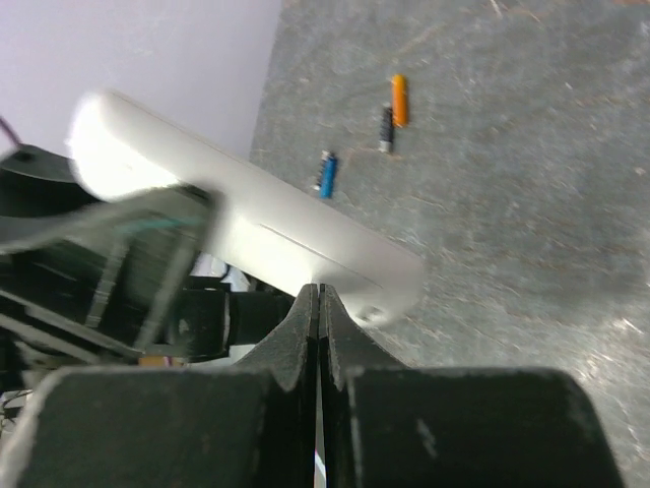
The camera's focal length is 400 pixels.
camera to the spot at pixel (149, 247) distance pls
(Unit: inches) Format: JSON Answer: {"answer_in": 5.7}
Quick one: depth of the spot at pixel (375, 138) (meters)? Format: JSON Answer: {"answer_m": 0.361}
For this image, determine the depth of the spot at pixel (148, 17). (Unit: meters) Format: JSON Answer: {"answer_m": 0.550}
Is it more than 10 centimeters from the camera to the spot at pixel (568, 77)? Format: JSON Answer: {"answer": true}
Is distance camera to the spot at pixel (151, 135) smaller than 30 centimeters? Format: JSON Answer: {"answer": true}
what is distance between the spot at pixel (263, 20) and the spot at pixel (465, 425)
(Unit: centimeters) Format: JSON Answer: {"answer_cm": 68.6}
